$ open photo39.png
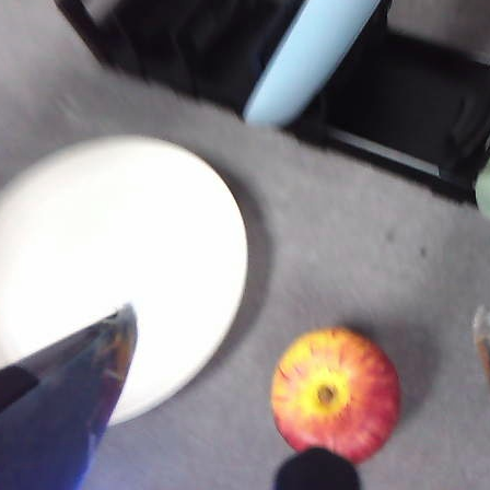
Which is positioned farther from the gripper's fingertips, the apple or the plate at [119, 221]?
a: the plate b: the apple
a
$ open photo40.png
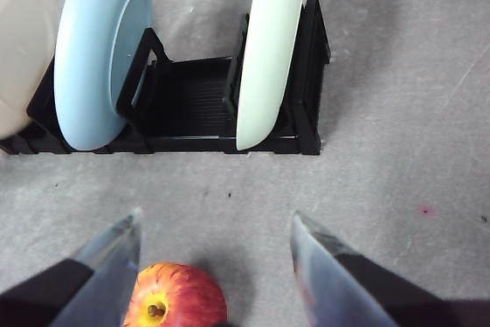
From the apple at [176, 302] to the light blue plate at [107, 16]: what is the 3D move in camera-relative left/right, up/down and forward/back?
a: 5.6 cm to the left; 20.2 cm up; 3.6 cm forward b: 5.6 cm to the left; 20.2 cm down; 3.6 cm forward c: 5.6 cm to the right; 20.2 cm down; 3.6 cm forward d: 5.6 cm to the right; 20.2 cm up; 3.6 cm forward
a
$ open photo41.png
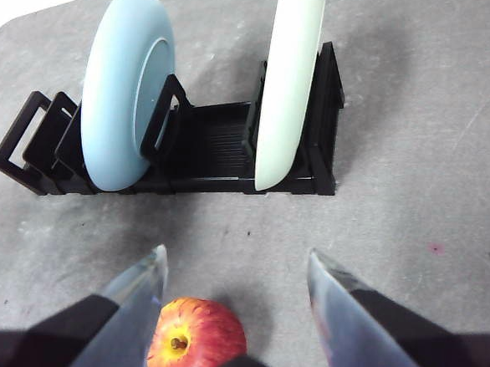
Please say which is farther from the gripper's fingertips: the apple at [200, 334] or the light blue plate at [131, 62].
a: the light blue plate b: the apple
a
